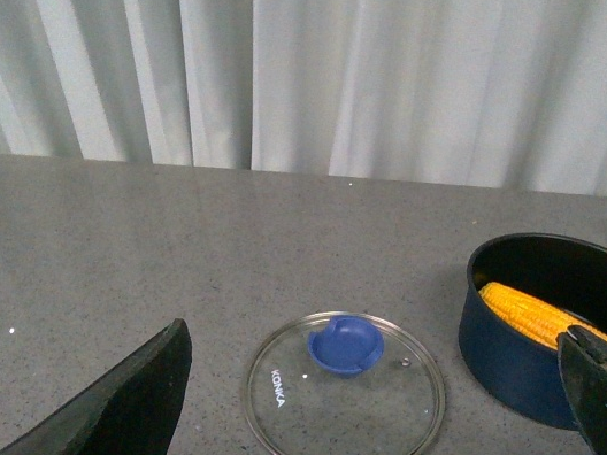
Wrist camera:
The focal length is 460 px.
### I need to line up with the corn @ column 539, row 321. How far sideways, in mm? Digits only. Count right as positive.
165

### What's the along-axis gap between the gripper tips and the lid @ column 343, row 399, in mm? Digits only.
185

### Tell me the along-axis distance from the gripper's tips to the corn @ column 539, row 321. [mm] Digits only.
213

### in my own camera frame should I move up or down so I'm pointing straight at the lid @ column 343, row 399
down

